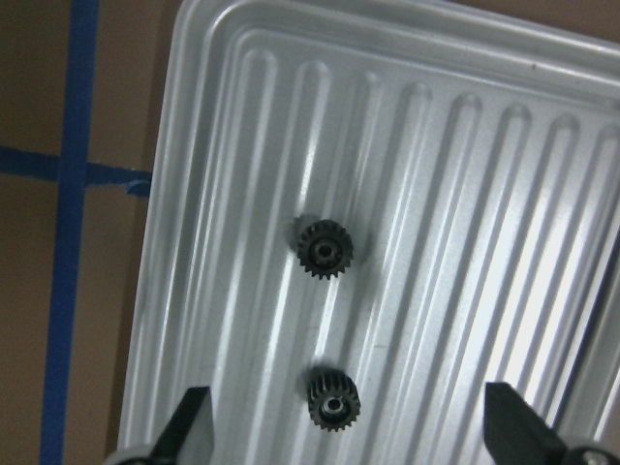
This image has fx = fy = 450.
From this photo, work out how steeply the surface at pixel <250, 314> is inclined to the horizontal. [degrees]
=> 1°
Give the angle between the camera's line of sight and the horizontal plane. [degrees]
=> 78°
